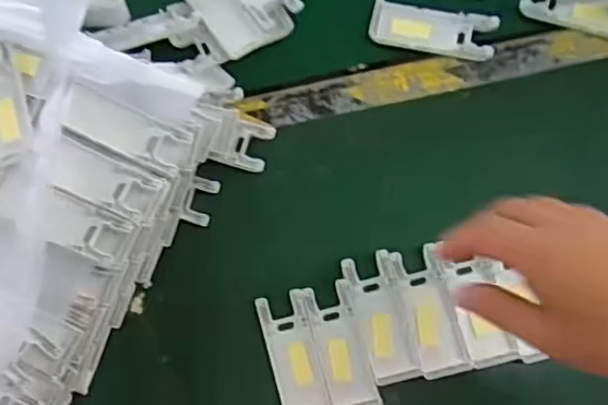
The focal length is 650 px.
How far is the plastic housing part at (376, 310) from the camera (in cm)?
53.1
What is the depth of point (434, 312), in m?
0.53
